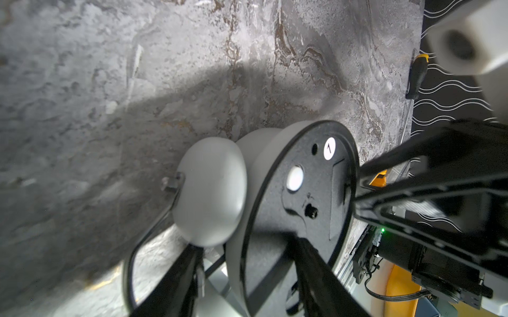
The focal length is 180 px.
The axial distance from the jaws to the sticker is 1.1 inches.
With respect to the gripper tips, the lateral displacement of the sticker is 1.8 inches right.
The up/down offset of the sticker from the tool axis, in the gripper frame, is 1.7 inches up.
